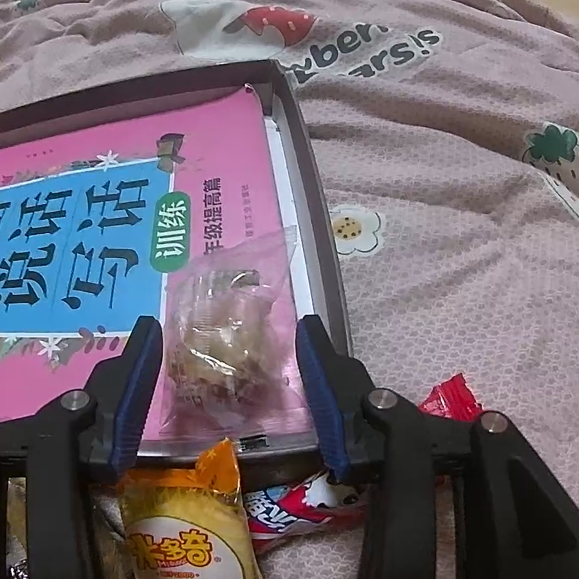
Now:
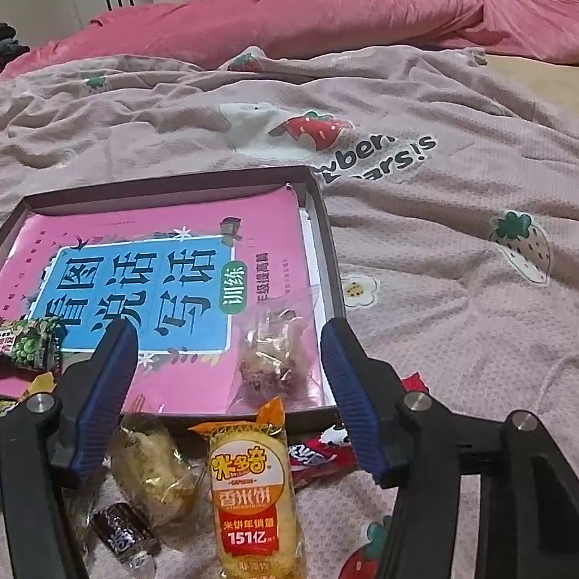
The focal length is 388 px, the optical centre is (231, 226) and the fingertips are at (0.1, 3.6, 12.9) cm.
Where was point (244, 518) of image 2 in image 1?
out of view
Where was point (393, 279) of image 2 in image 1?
[403, 212]
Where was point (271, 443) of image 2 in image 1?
[217, 522]
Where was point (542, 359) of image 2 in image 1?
out of view
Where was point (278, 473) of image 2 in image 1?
[234, 568]
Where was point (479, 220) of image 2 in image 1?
[510, 134]
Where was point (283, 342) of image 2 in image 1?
[237, 332]
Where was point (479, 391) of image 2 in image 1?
[539, 388]
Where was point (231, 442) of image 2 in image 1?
[152, 518]
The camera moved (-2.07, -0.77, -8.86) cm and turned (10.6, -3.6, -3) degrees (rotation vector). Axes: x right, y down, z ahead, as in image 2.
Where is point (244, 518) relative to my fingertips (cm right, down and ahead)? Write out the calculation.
Match in image 1: out of view, so can't triangulate
Depth ≈ 13.3 cm
Right of the camera ≈ 0.6 cm
Down from the camera ≈ 12.7 cm
Offset = (right, down, depth) - fingertips = (0.6, 12.7, 13.3) - (0.1, 3.6, 12.9) = (0.5, 9.1, 0.4) cm
Between the fingers? no
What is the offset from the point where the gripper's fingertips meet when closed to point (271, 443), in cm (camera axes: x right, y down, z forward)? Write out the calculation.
Match in image 1: (217, 522)
Lens distortion: too large to triangulate
Depth ≈ 15.1 cm
Right of the camera ≈ 1.7 cm
Down from the camera ≈ 9.6 cm
Offset = (right, down, depth) - fingertips = (1.7, 9.6, 15.1) - (0.1, 3.6, 12.9) = (1.6, 6.0, 2.2) cm
Between the fingers? no
